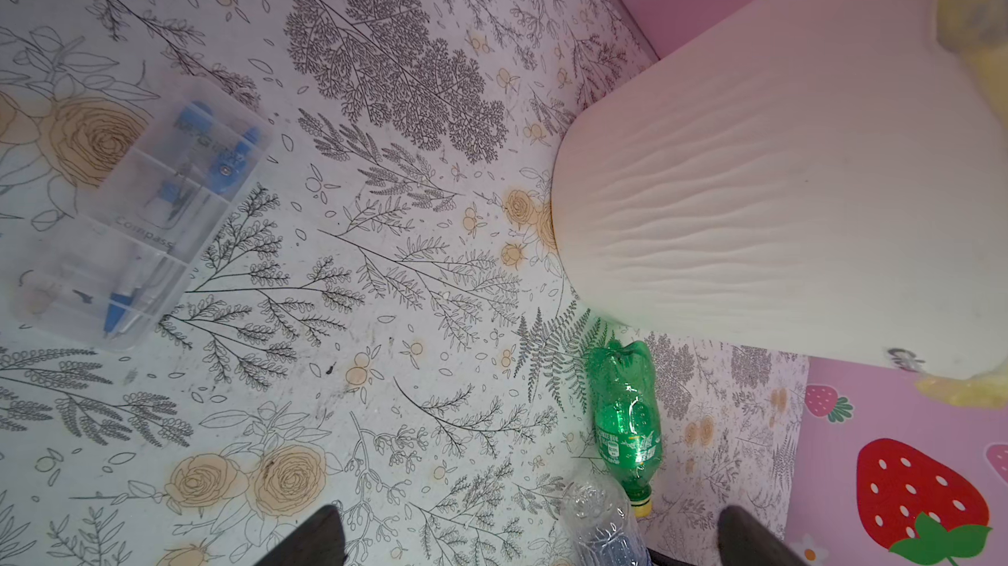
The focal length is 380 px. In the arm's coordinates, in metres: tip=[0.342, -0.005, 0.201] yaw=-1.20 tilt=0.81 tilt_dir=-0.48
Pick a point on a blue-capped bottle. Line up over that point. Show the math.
Blue-capped bottle: pixel (597, 514)
Spot straight below the gripper: (342, 402)
Gap right in the picture ≈ 0.203 m
Gap up in the picture ≈ -0.114 m
Picture right, in the arm's axes = (cos(yaw), sin(yaw)) = (cos(-1.20), sin(-1.20)) = (0.362, -0.932)
Picture up, in the arm's axes = (-sin(yaw), cos(yaw)) = (0.932, 0.362)
Move = gap right × picture right + gap up × picture up = 0.203 × (0.362, -0.932) + (-0.114) × (0.932, 0.362) = (-0.033, -0.230) m
Target = tip + move = (0.342, -0.005) + (-0.033, -0.230) = (0.309, -0.235) m
Length of the move = √((-0.033)² + (-0.230)²) = 0.232 m
Lined up already (within 0.02 m)? 0.232 ≥ 0.02, so no
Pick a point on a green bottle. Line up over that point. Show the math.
Green bottle: pixel (620, 367)
Spot straight below the gripper: (342, 402)
Gap right in the picture ≈ 0.221 m
Gap up in the picture ≈ 0.008 m
Picture right, in the arm's axes = (cos(yaw), sin(yaw)) = (cos(-1.20), sin(-1.20)) = (0.362, -0.932)
Picture up, in the arm's axes = (-sin(yaw), cos(yaw)) = (0.932, 0.362)
Move = gap right × picture right + gap up × picture up = 0.221 × (0.362, -0.932) + 0.008 × (0.932, 0.362) = (0.087, -0.203) m
Target = tip + move = (0.342, -0.005) + (0.087, -0.203) = (0.429, -0.208) m
Length of the move = √(0.087² + (-0.203)²) = 0.221 m
Lined up already (within 0.02 m)? 0.221 ≥ 0.02, so no
